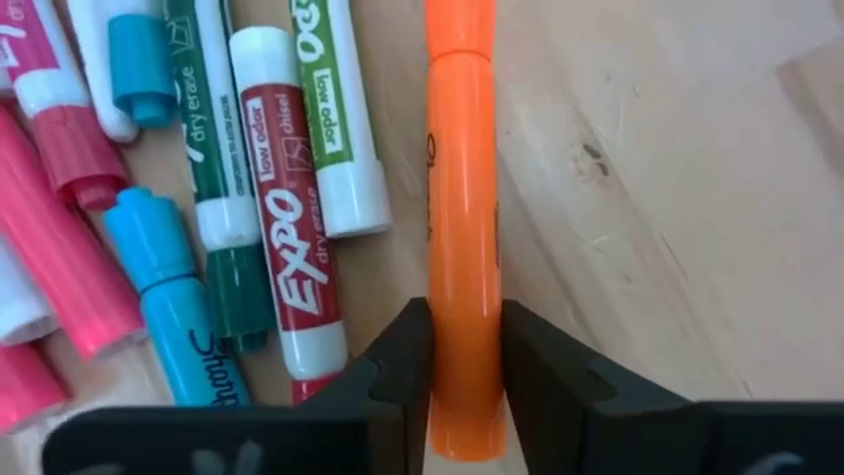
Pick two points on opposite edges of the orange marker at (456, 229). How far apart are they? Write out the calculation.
True size ~ 1.5 cm
Opposite edges: (429, 230), (497, 229)
Size in the image = sqrt((497 - 429)**2 + (230 - 229)**2) = 68 px
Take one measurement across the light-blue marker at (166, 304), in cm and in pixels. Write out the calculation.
True size ~ 1.7 cm
Opposite edges: (142, 314), (203, 290)
Size in the image = sqrt((203 - 142)**2 + (314 - 290)**2) = 66 px
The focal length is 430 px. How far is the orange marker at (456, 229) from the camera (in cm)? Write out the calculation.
Distance from the camera = focal length * true size / size in the image = 430 * 1.5 / 68 = 9.5 cm
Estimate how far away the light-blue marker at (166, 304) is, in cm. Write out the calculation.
Distance from the camera = focal length * true size / size in the image = 430 * 1.7 / 66 = 11.1 cm
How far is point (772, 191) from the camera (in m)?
0.116
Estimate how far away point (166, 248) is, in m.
0.116
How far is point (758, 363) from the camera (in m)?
0.115
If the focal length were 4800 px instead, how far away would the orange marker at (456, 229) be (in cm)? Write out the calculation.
Distance from the camera = focal length * true size / size in the image = 4800 * 1.5 / 68 = 105.9 cm
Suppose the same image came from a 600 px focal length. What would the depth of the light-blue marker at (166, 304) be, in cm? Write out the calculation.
Distance from the camera = focal length * true size / size in the image = 600 * 1.7 / 66 = 15.5 cm
